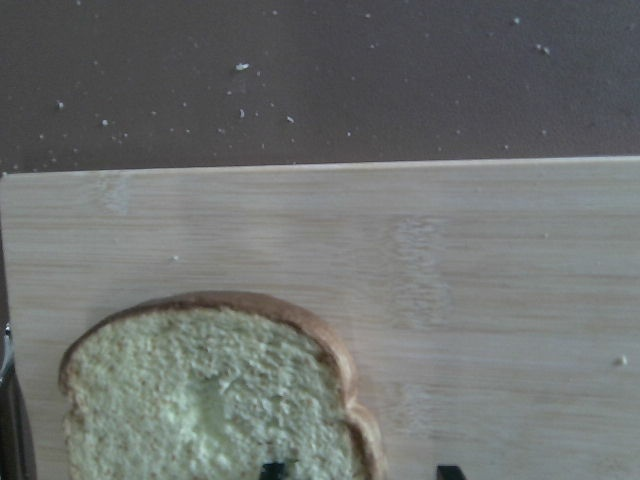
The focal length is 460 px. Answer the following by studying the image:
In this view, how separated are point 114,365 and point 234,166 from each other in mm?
83

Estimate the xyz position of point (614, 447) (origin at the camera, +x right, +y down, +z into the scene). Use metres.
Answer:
(0.095, 0.068, 0.149)

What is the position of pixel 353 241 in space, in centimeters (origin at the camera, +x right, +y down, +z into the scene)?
(1.1, 0.1, 15.6)

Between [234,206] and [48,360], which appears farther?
[48,360]

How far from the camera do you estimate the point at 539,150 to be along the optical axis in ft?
0.51

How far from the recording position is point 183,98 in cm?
17.9

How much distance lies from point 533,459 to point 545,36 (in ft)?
0.46

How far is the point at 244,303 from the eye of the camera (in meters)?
0.15

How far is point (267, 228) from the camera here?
162 millimetres

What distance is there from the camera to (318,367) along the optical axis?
145 millimetres

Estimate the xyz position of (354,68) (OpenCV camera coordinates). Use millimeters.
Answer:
(12, -61, 165)

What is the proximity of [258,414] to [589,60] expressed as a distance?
0.518ft

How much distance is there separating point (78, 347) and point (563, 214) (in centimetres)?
16.6

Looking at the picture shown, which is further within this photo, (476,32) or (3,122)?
(3,122)

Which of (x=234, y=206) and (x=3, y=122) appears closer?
(x=234, y=206)

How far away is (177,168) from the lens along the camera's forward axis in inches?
6.61

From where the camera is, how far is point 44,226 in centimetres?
18.0

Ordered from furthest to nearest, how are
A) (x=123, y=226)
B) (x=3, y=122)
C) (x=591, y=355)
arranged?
(x=3, y=122), (x=123, y=226), (x=591, y=355)

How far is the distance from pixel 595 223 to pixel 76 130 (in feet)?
0.64

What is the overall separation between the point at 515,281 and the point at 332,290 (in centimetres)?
6.0

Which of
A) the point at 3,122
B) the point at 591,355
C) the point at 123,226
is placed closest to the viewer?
the point at 591,355

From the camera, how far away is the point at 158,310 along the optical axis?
0.500 feet

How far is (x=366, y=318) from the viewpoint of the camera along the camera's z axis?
15.9 cm
